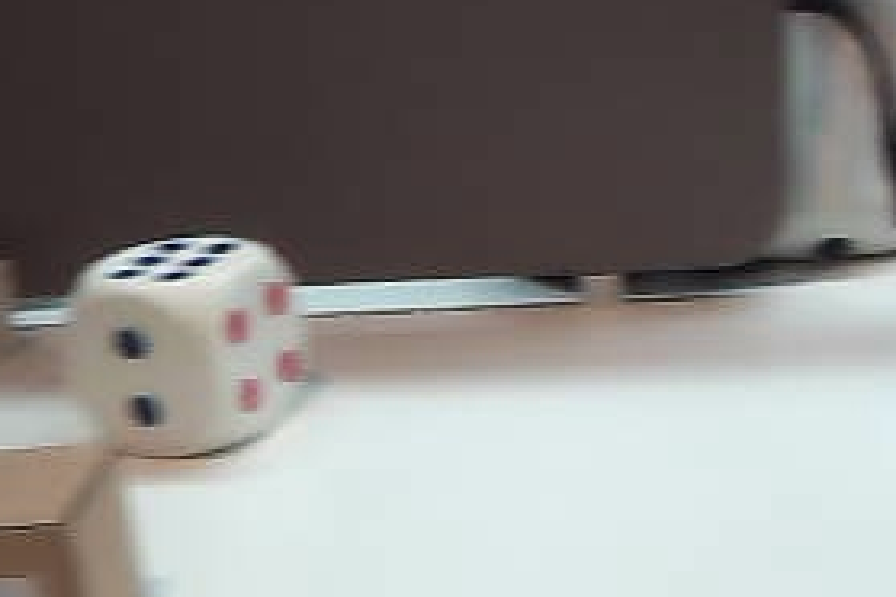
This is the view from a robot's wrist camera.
1. Would you mind estimating how wide the large white die located at 187,335 is?
A. 0.107 m
B. 0.063 m
A
2. What's the distance to the large white die located at 187,335 from the camera position?
A. 0.397 m
B. 0.630 m
C. 0.250 m
D. 1.001 m
B
